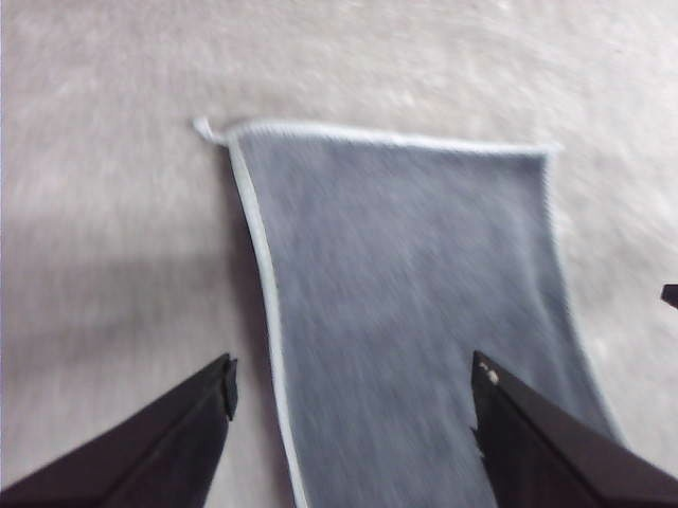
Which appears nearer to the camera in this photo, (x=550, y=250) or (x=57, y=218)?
(x=57, y=218)

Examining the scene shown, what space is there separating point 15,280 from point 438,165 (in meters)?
0.217

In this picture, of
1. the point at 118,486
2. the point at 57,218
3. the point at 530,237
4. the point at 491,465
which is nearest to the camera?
the point at 118,486

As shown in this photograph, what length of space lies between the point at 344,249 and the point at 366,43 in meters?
0.127

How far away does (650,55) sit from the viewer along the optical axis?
0.546 meters

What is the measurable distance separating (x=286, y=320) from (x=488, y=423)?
11.4 centimetres

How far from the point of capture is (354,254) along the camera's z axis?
238 millimetres

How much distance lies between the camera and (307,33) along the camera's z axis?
0.255 metres

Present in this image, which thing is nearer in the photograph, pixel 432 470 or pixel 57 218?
pixel 57 218

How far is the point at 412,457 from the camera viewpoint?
0.225m

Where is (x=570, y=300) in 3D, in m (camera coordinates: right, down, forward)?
(0.151, 0.033, 0.336)

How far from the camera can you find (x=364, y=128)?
0.262 metres

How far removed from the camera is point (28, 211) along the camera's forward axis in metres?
0.165

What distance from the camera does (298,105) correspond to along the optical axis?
0.240 metres

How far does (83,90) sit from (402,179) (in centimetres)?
15.7

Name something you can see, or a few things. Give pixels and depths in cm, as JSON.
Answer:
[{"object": "cloth", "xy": [413, 307], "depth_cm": 25.2}]

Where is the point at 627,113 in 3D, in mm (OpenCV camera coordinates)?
(266, -135, 469)

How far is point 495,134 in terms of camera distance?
332 millimetres
